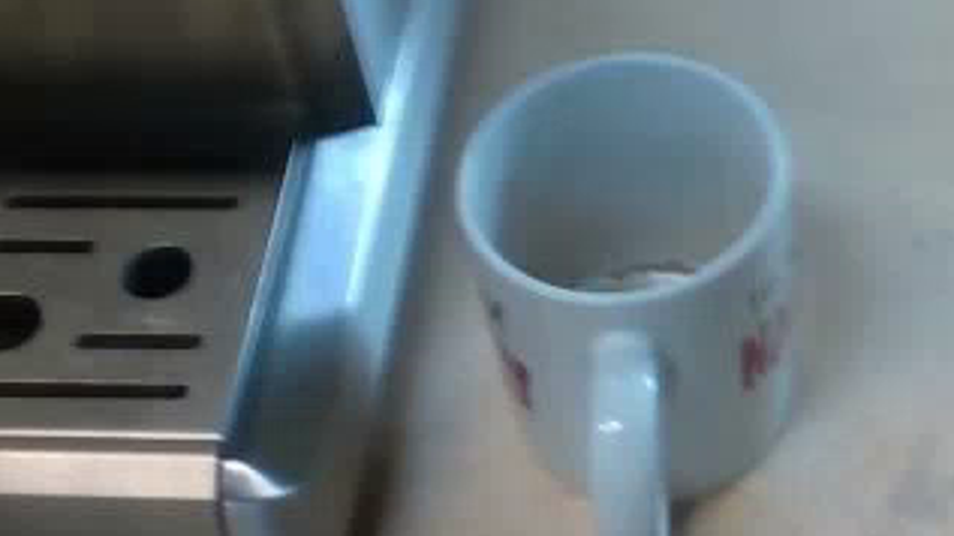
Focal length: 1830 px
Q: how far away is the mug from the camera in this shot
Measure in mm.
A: 510 millimeters.
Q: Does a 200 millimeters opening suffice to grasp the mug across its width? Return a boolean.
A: True
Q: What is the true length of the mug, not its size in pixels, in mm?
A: 122 millimeters.
